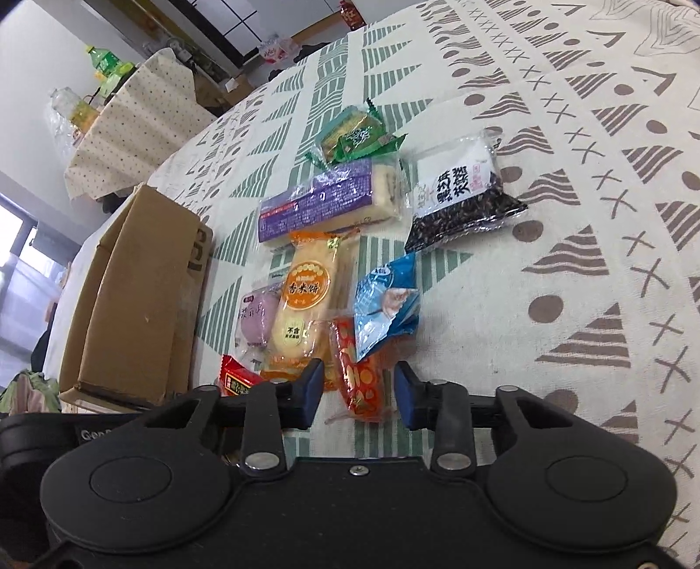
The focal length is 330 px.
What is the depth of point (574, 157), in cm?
15.5
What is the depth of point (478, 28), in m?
0.260
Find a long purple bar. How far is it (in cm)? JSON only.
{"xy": [324, 206], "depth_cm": 21.0}
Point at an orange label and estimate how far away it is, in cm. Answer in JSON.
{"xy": [304, 307], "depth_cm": 18.0}
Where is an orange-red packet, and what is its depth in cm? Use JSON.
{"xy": [361, 381], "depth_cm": 14.8}
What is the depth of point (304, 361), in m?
0.168
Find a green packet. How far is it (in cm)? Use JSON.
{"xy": [355, 136], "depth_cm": 22.6}
